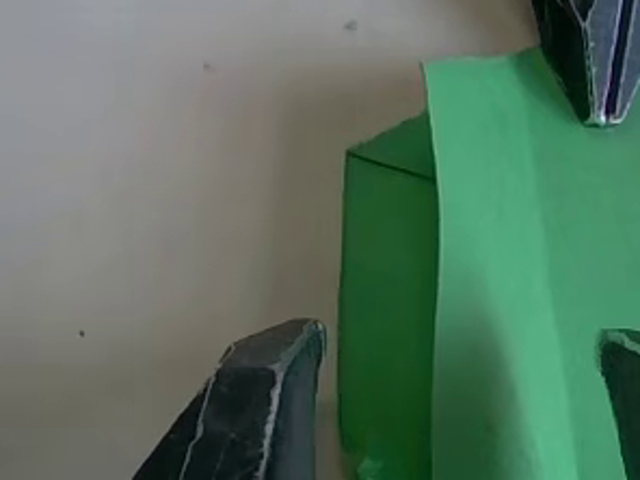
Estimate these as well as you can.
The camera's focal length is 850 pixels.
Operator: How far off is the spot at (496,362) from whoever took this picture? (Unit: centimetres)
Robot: About 12.3 cm from the camera.
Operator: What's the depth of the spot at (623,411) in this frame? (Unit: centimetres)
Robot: I'd estimate 9.2 cm.
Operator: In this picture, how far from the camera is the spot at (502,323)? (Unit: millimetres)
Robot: 127 mm or so.
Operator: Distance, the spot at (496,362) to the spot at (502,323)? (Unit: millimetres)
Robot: I'd say 7 mm.
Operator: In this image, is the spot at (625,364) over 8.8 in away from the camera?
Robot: No
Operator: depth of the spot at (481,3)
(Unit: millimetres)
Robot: Depth: 175 mm.
